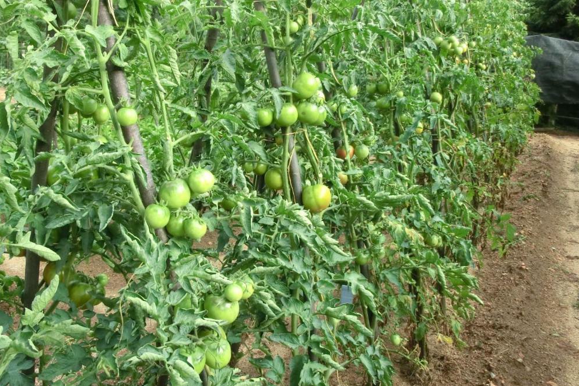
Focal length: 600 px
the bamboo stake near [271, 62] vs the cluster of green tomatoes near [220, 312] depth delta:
26 centimetres
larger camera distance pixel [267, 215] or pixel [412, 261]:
pixel [412, 261]
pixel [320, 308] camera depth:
146 centimetres
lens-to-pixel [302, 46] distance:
149 centimetres
